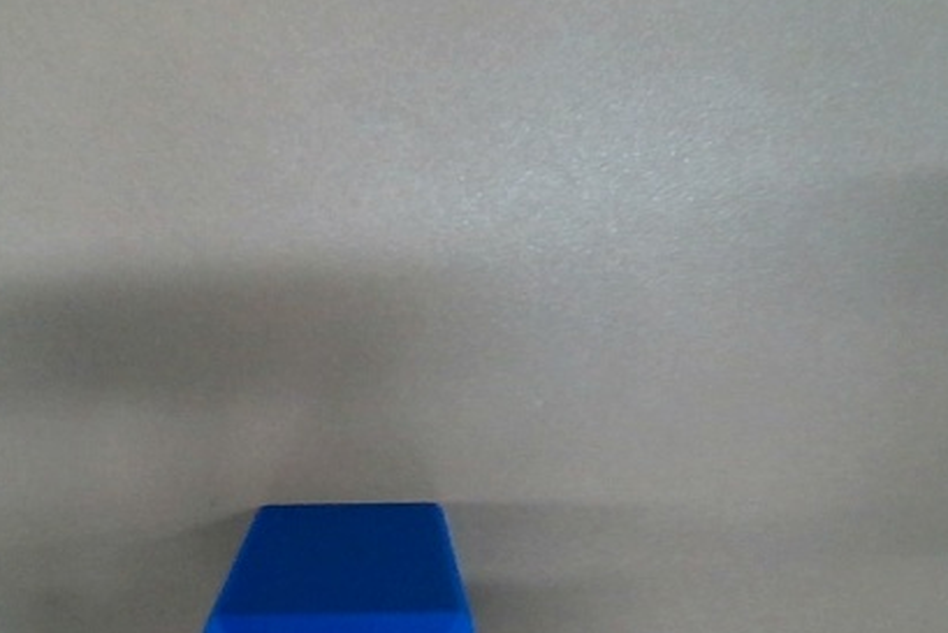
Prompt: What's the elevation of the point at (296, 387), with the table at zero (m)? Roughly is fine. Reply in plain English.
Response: It's 0.00 meters up.

